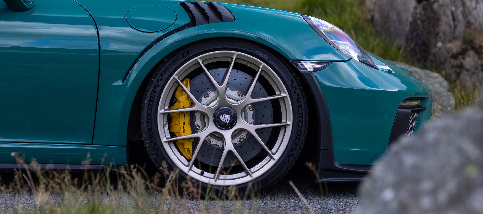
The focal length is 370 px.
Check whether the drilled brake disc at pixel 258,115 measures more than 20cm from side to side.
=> Yes.
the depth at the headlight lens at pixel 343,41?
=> The headlight lens at pixel 343,41 is at a depth of 163cm.
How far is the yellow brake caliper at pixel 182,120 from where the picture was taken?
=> The image puts the yellow brake caliper at pixel 182,120 at a depth of 156cm.
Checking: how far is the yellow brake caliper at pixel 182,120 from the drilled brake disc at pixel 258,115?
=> The distance of the yellow brake caliper at pixel 182,120 from the drilled brake disc at pixel 258,115 is about 32cm.
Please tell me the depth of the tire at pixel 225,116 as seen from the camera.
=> As far as I can tell, the tire at pixel 225,116 is 150cm from the camera.
